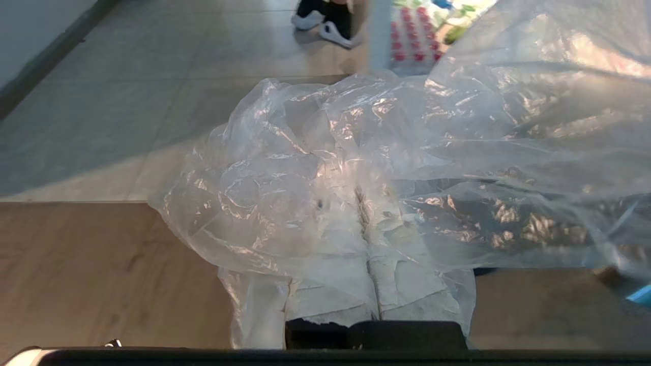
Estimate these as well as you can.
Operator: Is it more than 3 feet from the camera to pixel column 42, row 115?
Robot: yes
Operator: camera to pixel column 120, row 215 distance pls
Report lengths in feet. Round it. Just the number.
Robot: 3
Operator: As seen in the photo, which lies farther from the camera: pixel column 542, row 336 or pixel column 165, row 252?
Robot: pixel column 165, row 252
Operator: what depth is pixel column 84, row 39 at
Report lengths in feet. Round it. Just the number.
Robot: 5
